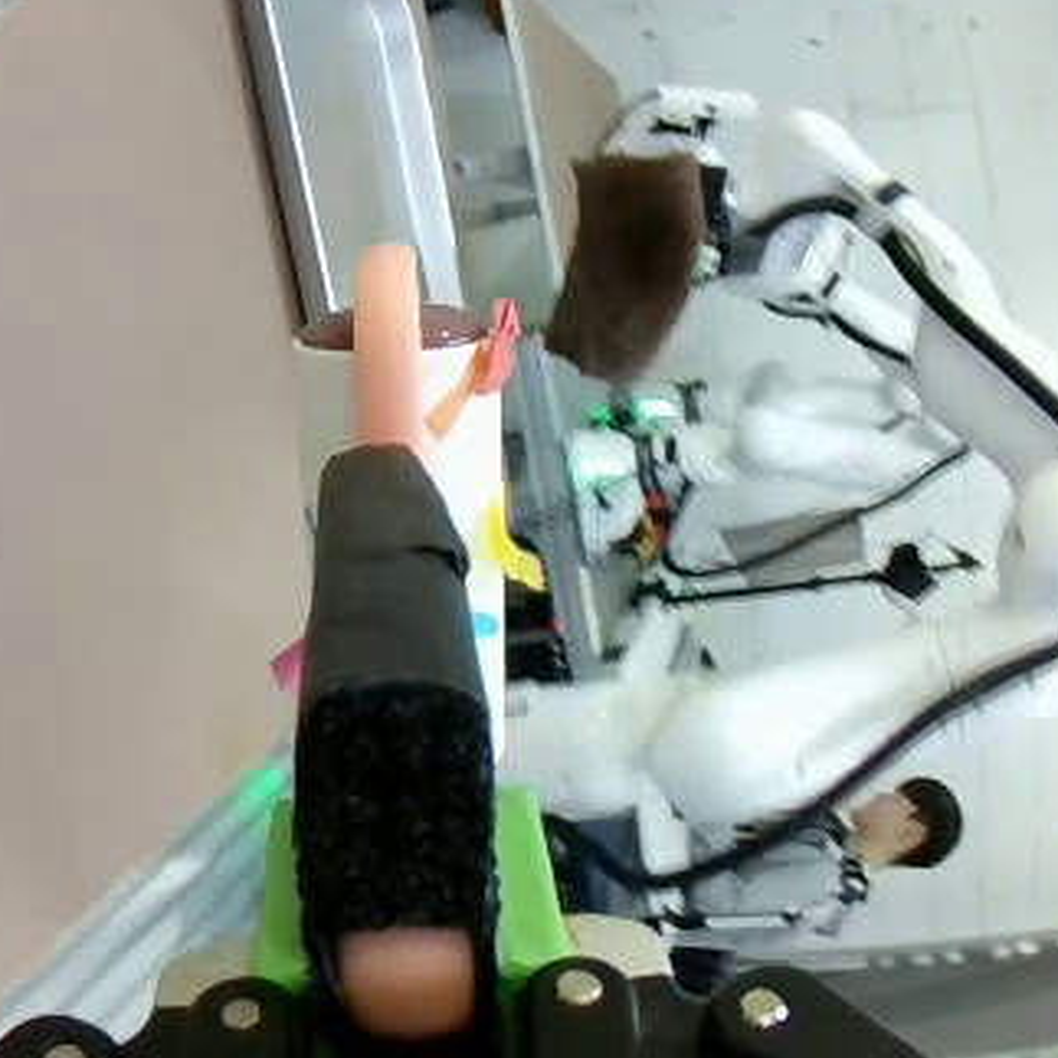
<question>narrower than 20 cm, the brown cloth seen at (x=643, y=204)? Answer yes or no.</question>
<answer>Yes</answer>
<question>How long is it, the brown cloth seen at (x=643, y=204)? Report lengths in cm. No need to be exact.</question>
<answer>15 cm</answer>
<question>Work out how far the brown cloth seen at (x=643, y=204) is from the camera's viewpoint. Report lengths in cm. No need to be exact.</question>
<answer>75 cm</answer>
